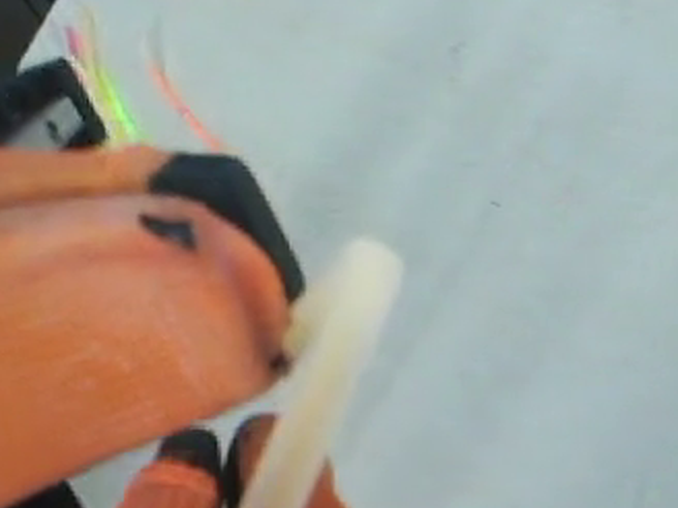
(1) Is the spot at pixel (399, 496) less than 94 centimeters out from the lens? Yes or no?
Solution: Yes.
(2) Please tell me the depth of the spot at pixel (561, 160) as seen from the camera. Measure in centimetres.
Solution: The depth is 44.4 centimeters.
(3) Need depth of the spot at pixel (538, 430) from the camera. Measure in centimetres.
Solution: Its depth is about 40.2 centimeters.
(4) Which one is closer up, the spot at pixel (581, 504) or the spot at pixel (470, 81)?
Solution: The spot at pixel (581, 504) is in front.
